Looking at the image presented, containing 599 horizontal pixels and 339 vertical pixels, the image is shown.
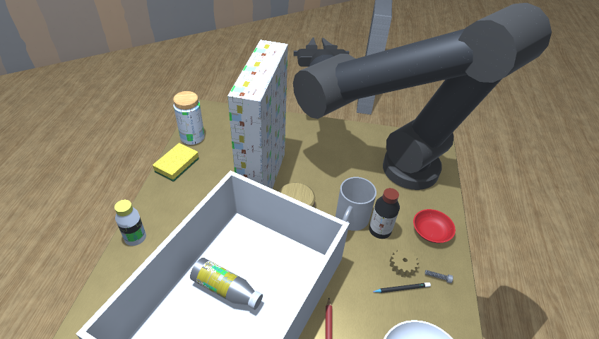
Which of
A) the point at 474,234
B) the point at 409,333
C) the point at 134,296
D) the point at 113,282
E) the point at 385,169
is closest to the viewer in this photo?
the point at 134,296

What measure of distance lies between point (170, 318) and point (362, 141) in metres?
0.631

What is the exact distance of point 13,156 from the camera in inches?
90.80

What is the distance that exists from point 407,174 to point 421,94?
209.2 cm

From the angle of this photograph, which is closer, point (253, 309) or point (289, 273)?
point (253, 309)

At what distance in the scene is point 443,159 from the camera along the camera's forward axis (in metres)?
1.066

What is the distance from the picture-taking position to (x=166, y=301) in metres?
0.760

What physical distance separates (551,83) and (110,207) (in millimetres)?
3088

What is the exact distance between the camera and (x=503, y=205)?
87.60 inches

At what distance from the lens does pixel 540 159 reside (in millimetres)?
2496

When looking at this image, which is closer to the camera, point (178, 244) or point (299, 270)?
point (178, 244)

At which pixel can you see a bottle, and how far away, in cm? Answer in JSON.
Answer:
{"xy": [224, 283], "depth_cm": 74.1}

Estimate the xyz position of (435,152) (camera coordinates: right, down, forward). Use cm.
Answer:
(30.1, -3.8, 92.7)

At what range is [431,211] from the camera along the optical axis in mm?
917

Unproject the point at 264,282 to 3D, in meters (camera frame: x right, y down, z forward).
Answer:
(-0.066, 0.215, 0.795)

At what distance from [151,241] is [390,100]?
2.278m

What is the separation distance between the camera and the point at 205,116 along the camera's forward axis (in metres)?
1.143

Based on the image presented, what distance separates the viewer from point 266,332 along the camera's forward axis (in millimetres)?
728
